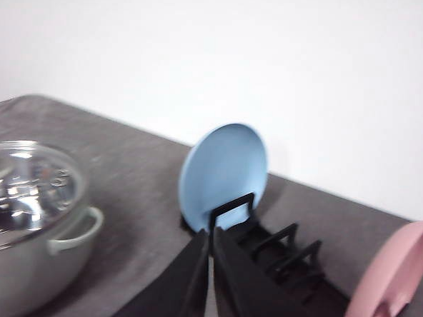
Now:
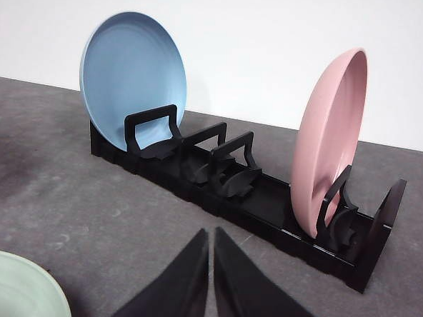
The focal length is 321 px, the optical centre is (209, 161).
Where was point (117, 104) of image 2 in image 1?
[204, 193]
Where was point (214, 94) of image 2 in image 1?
[294, 163]
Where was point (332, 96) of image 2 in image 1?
[384, 287]
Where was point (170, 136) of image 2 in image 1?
[246, 217]
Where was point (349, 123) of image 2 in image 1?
[415, 260]
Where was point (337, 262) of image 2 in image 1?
out of view
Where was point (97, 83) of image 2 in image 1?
[191, 182]
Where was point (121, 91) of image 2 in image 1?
[209, 182]
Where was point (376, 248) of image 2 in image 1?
out of view
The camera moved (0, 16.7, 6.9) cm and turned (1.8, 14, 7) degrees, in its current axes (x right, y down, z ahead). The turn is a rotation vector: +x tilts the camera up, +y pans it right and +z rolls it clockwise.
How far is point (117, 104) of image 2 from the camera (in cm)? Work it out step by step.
Same point in image 1: (204, 193)
Lens distortion: small
Corrected for the turn = (204, 193) rotated by (-1.8, -14, -7) degrees = (128, 210)
Parallax in y = 210 - 104 = 106 px
Pixels from centre = 210 - 161 = 49 px
Depth = (focal length * move down - pixels from centre * move ahead) / parallax = (321 * 16.7 - 49 * 6.9) / 106 = (5360.7 - 338.1) / 106 = 5022.6 / 106 = 47.4 cm
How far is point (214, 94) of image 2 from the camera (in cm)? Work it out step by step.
Same point in image 1: (294, 163)
Lens distortion: small
Corrected for the turn = (294, 163) rotated by (-1.8, -14, -7) degrees = (214, 168)
Parallax in y = 168 - 94 = 74 px
Pixels from centre = 168 - 161 = 7 px
Depth = (focal length * move down - pixels from centre * move ahead) / parallax = (321 * 16.7 - 7 * 6.9) / 74 = (5360.7 - 48.3) / 74 = 5312.4 / 74 = 71.8 cm
